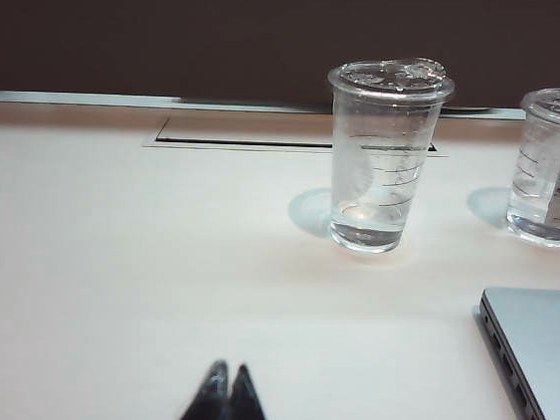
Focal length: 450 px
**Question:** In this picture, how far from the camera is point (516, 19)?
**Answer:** about 25 inches

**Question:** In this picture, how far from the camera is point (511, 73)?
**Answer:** about 26 inches

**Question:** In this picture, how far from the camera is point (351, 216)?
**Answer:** about 15 inches

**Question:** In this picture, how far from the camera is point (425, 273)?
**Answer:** about 15 inches

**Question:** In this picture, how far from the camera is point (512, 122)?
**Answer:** about 29 inches

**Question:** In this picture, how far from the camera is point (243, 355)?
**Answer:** about 12 inches

